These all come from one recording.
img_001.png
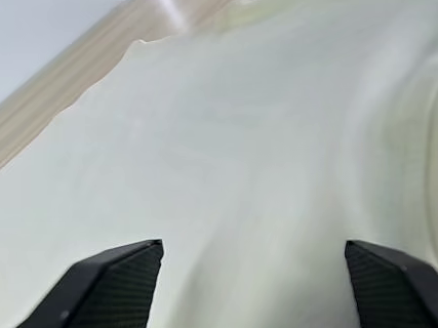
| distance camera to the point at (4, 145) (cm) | 44.7 |
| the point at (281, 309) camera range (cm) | 11.6 |
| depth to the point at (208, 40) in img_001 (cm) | 35.5 |
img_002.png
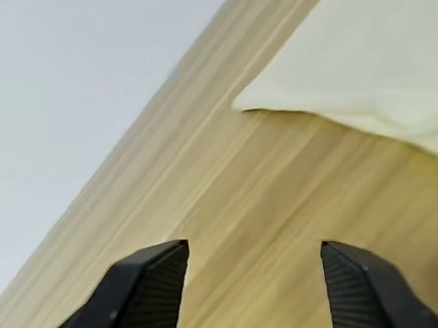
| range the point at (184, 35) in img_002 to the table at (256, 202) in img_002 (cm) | 47.5 |
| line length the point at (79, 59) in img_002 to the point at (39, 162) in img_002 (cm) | 19.4 |
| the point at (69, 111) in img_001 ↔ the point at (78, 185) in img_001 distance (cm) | 18.3 |
